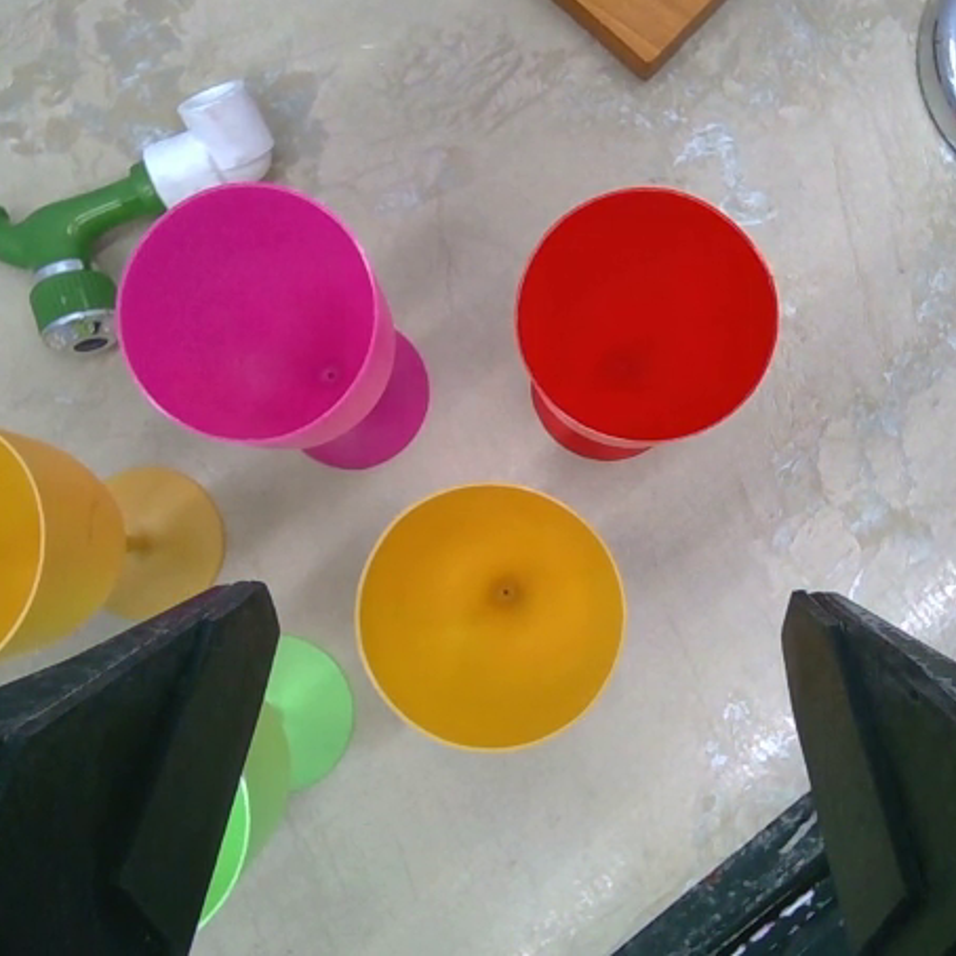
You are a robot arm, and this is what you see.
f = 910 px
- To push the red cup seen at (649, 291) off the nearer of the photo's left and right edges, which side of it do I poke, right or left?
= left
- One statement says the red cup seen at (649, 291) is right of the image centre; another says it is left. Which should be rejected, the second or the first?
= the second
